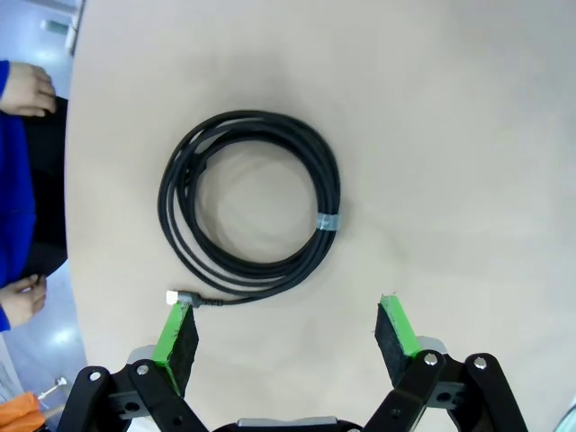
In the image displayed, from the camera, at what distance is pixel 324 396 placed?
0.900ft

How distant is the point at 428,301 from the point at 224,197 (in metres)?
0.181

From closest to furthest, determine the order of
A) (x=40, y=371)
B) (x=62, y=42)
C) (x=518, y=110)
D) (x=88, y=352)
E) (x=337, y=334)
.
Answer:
(x=518, y=110) < (x=337, y=334) < (x=88, y=352) < (x=62, y=42) < (x=40, y=371)

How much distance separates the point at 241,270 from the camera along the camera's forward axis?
0.844 ft

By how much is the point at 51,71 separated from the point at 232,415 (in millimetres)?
1984

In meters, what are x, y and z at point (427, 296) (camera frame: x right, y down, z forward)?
(0.108, 0.057, 0.232)

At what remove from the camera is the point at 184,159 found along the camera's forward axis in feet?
0.762

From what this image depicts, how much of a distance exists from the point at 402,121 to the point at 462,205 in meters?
0.074

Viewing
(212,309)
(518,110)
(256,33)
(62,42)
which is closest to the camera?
(518,110)

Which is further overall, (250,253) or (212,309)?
(212,309)

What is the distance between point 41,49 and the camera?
1.369 meters

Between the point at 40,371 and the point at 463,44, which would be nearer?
the point at 463,44

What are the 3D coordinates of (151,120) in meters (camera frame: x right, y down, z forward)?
(-0.121, -0.091, 0.264)

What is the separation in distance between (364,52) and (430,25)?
0.056 metres

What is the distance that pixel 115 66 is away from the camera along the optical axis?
264 mm

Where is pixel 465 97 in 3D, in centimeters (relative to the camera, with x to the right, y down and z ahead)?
(12.7, -8.9, 19.6)

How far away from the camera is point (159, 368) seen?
9.5 cm

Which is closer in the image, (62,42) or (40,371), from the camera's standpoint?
(62,42)

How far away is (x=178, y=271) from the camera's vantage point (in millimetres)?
286

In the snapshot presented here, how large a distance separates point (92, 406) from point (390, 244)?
21.1 cm

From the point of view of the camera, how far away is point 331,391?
271 millimetres

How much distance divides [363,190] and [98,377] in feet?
0.654

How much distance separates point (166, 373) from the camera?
0.315 ft
